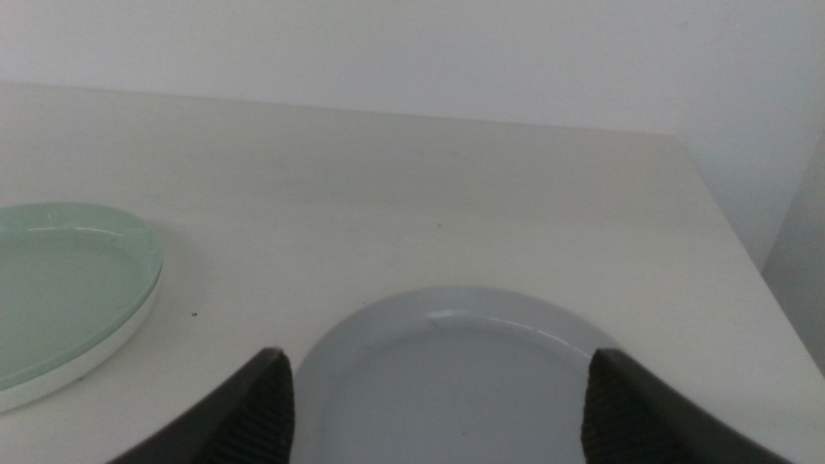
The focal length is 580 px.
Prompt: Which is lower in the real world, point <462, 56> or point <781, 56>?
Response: point <462, 56>

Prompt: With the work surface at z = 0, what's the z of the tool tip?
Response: 14.4 cm

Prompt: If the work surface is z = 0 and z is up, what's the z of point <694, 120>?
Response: 1.7 cm

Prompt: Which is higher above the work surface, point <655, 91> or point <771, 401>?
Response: point <655, 91>

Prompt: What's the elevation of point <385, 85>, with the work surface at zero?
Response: 3.0 cm

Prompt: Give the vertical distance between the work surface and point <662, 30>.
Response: 10.3 cm

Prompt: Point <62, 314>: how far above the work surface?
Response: 0.0 cm

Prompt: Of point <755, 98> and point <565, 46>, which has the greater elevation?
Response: point <565, 46>

